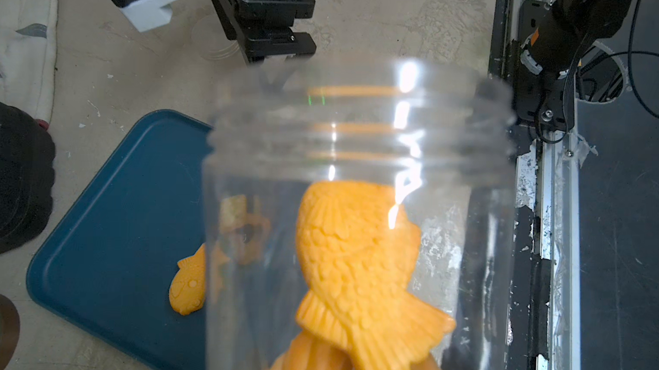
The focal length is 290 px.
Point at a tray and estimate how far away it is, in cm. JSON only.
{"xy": [113, 215], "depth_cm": 30.9}
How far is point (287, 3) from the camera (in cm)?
22.9
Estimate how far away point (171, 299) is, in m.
0.27
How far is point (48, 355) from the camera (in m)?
0.27
